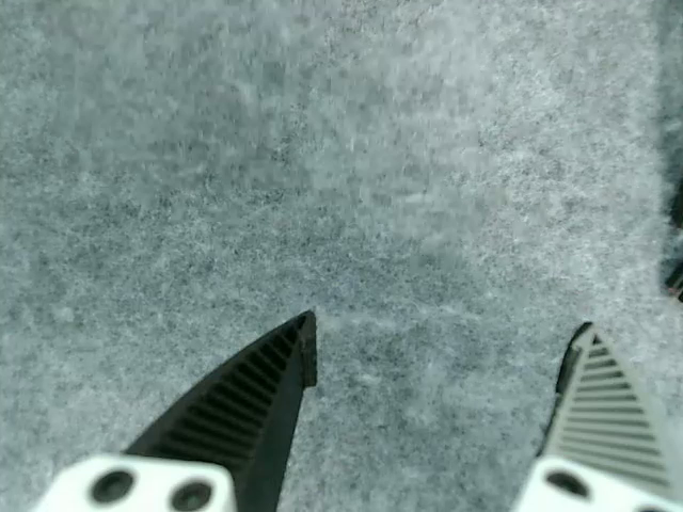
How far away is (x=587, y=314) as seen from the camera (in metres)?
0.148

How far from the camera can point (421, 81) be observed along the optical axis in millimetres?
149

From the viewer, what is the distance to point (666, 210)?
0.147 m

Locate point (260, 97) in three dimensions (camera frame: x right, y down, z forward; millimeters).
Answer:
(-25, -50, 150)

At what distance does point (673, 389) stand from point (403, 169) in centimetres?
10.7

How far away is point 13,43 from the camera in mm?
153

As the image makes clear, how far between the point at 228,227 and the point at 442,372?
80 millimetres

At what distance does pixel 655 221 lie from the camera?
5.79 inches

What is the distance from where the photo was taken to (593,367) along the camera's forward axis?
9.5 cm

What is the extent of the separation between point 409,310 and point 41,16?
14.9 cm

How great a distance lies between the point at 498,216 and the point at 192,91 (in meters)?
0.103

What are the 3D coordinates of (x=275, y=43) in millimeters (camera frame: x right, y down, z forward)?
(-20, -66, 150)

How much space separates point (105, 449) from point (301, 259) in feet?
0.283

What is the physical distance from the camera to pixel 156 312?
0.152 meters

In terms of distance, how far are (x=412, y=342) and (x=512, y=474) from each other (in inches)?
2.00

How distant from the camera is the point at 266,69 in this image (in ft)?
0.492

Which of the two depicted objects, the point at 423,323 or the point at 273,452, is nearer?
the point at 273,452

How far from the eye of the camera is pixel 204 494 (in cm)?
7.3

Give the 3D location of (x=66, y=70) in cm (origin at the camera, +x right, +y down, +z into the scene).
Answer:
(-8.6, -5.9, 15.2)

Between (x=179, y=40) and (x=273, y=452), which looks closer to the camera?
(x=273, y=452)

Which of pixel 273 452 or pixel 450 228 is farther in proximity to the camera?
pixel 450 228
